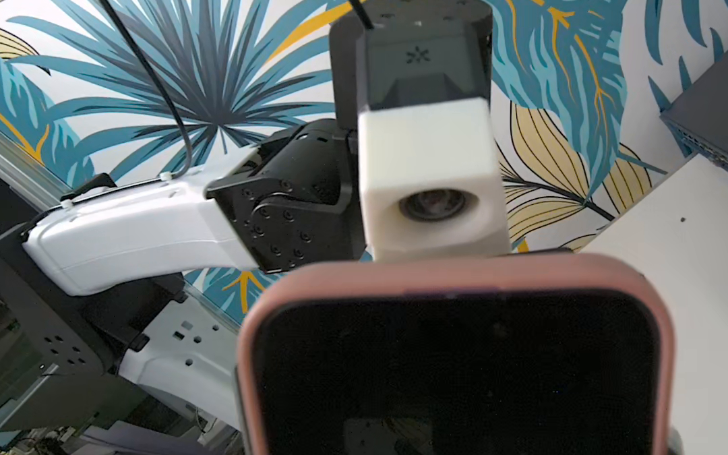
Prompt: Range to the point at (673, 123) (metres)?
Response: 0.518 m

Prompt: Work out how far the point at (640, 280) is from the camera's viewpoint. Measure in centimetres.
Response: 6.9 cm

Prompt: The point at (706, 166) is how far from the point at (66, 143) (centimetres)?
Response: 86.7 cm

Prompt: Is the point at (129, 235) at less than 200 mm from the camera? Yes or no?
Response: no

